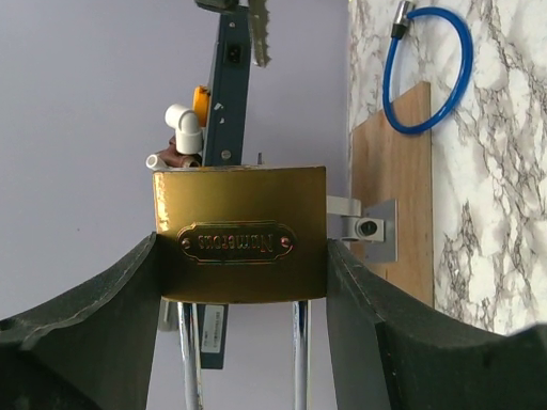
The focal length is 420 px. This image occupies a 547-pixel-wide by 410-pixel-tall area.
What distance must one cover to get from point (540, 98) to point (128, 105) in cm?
64.4

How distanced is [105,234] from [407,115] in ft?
1.772

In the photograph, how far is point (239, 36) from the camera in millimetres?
519

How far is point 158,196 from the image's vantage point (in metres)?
0.137

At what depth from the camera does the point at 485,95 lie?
524mm

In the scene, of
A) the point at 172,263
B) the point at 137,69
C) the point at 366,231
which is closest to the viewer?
the point at 172,263

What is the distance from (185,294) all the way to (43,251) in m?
0.650

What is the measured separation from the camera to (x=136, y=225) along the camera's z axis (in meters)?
0.733

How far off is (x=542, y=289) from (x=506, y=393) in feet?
1.502

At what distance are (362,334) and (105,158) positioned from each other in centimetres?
73.2

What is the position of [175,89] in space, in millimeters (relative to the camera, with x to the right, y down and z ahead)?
(-189, -224, 799)

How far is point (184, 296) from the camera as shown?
13.9cm

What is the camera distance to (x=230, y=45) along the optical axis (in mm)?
515

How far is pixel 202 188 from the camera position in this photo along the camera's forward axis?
0.439 feet

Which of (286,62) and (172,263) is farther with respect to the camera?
(286,62)

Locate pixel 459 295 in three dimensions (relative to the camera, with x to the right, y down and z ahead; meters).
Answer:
(0.233, 0.113, 0.527)

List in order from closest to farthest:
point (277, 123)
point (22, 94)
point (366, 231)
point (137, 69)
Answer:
point (366, 231) → point (22, 94) → point (137, 69) → point (277, 123)

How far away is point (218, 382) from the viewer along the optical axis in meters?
0.730

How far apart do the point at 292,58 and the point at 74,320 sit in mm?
894

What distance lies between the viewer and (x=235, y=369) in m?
0.743

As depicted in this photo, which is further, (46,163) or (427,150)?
(46,163)

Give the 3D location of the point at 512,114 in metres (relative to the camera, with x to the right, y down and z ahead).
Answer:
(0.275, -0.104, 0.481)

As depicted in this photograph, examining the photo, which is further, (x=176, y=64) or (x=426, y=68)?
(x=176, y=64)
